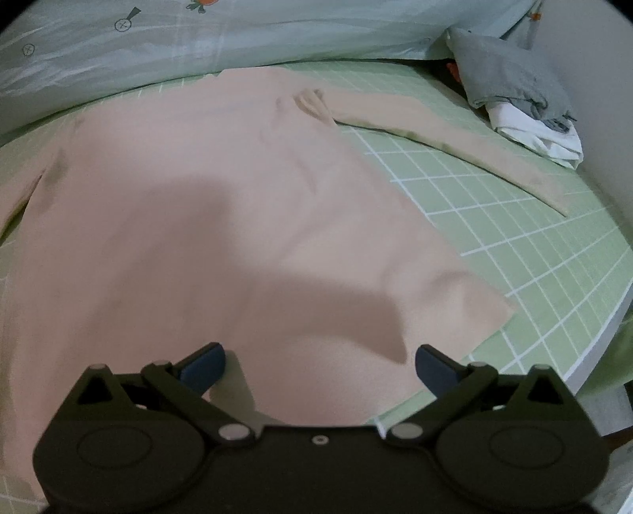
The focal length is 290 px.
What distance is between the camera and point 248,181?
0.22 meters

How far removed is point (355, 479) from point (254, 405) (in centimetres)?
10.7

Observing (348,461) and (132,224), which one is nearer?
(348,461)

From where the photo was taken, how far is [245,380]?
143mm

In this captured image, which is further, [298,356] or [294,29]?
[294,29]

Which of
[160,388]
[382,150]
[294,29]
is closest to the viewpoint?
[160,388]

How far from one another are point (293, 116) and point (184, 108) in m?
0.14

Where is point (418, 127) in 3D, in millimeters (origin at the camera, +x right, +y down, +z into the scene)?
(118, -184, 319)

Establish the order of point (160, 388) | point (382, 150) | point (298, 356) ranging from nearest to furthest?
1. point (160, 388)
2. point (298, 356)
3. point (382, 150)

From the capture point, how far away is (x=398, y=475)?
4.3cm

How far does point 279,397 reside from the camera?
0.14 metres

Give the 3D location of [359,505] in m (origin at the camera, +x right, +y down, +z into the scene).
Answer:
(0.006, 0.037, 0.036)

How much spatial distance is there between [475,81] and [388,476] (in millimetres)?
587

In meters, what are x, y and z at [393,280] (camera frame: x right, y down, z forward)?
(0.047, 0.004, 0.192)

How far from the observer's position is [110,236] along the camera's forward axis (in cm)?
18.0

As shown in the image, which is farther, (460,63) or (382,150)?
(460,63)

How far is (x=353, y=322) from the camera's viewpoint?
0.558 feet

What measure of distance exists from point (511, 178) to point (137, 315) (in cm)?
40.9

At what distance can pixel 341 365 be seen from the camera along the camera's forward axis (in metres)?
0.15

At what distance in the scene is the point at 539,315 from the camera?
0.20 metres

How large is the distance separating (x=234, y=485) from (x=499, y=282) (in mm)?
235

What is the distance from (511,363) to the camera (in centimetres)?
17.1

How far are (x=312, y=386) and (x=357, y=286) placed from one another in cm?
7.0
